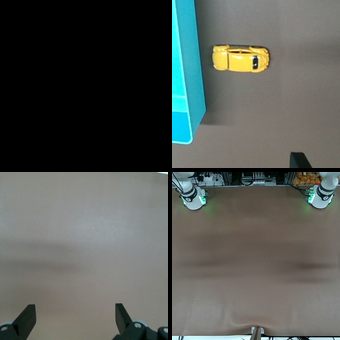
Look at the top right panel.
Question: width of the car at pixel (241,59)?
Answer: approximately 4.7 cm

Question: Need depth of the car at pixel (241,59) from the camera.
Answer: approximately 48.8 cm

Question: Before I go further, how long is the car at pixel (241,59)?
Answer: approximately 10.6 cm

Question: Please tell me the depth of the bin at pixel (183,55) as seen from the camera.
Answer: approximately 44.9 cm

